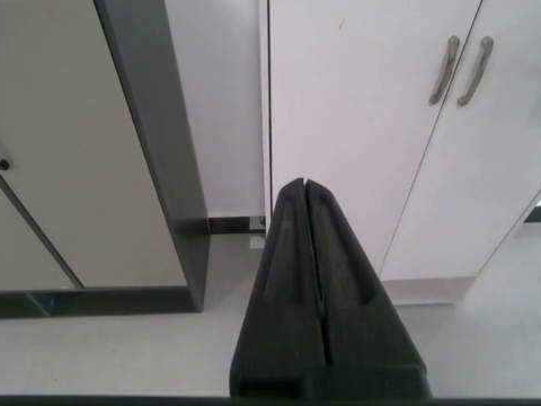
(1) Could you estimate how far the surface at 140,240 is from the camera? Roughly is fine. Reply in plain English.
Solution: The camera is 716mm from the surface at 140,240.
(2) I want to know how far the surface at 521,112 is from the camera. Roughly is fine. Reply in plain English.
Solution: 531mm, roughly.
(3) Distance of the surface at 148,245 from camera < 370mm? Yes or no?
Solution: no
